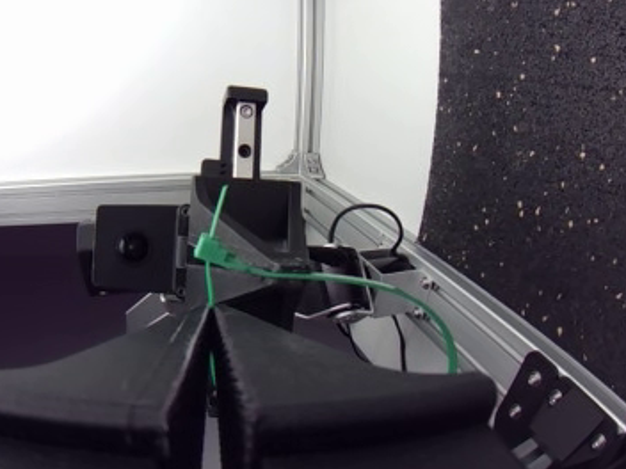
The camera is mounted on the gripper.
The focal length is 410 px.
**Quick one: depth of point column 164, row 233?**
Close to 0.192 m.

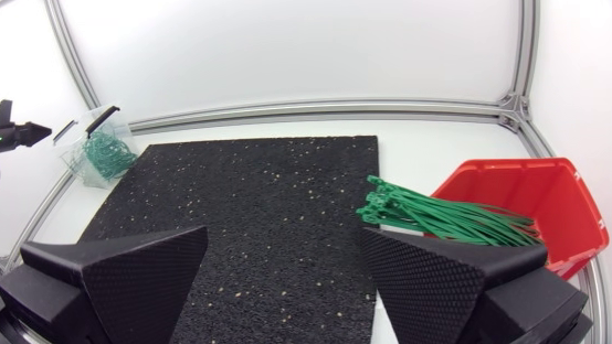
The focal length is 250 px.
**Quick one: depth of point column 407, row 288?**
Close to 0.071 m.

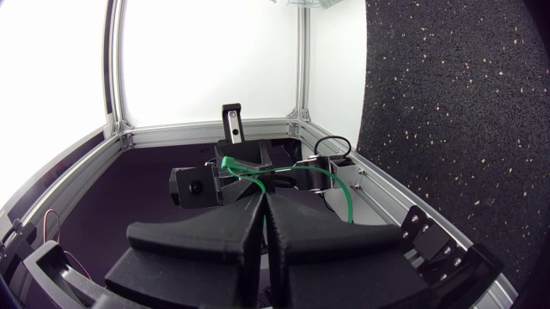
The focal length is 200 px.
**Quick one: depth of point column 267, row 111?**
Close to 0.782 m.

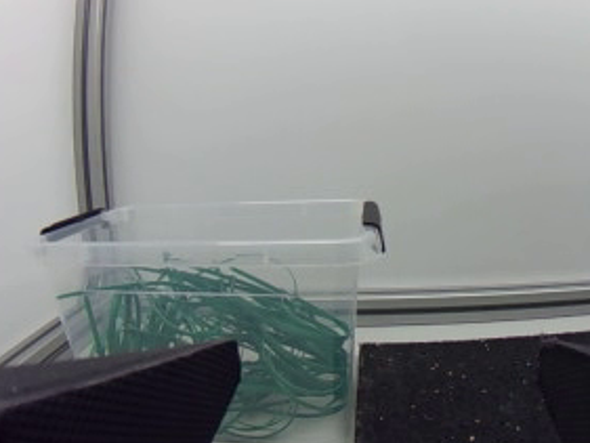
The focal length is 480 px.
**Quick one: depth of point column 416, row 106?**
Close to 0.584 m.

